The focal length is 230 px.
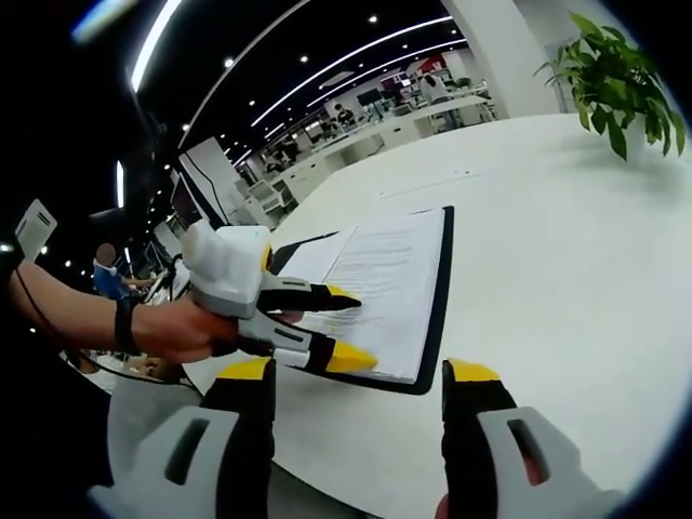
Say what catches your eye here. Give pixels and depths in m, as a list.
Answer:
- folder (436, 292): 0.257 m

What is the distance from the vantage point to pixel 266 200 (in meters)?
3.220

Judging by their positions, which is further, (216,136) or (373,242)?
(216,136)

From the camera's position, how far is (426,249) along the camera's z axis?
0.315 metres

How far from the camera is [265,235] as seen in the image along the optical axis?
0.623 feet

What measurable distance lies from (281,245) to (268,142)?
18.027 ft

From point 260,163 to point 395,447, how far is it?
5893mm

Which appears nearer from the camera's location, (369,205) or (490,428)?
(490,428)

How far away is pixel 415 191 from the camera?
19.68 inches

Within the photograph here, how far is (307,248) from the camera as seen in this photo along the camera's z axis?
0.541 m

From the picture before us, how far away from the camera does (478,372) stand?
0.254 feet

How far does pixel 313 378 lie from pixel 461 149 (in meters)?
0.724

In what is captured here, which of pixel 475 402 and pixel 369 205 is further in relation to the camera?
pixel 369 205

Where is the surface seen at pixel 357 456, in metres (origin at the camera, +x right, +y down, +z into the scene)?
(0.003, 0.170, 0.150)

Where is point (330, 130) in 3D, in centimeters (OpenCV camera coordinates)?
(-61.1, -342.2, 508.3)

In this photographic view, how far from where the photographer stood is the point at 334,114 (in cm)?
496.6

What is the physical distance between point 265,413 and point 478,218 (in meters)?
0.362

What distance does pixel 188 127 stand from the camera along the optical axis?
2642 mm
